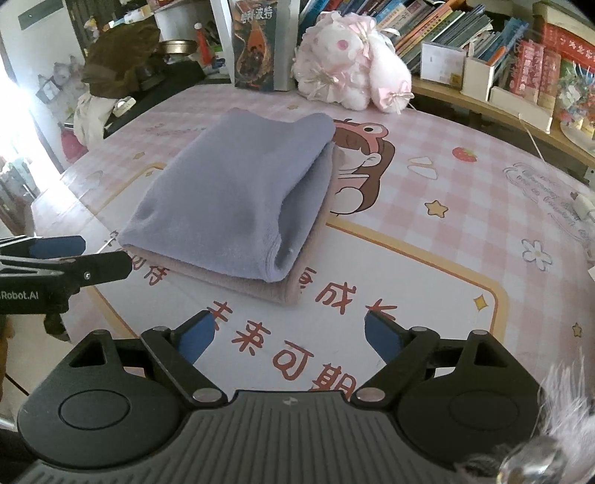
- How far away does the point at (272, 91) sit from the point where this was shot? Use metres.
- 0.532 metres
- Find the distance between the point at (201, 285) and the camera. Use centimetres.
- 23.9 centimetres
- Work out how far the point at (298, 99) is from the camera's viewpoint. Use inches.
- 19.0 inches
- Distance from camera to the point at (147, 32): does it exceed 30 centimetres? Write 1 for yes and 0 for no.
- 1
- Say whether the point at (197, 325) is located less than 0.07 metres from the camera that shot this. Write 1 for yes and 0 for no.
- 0
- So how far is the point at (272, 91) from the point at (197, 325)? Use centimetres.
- 56.4 centimetres
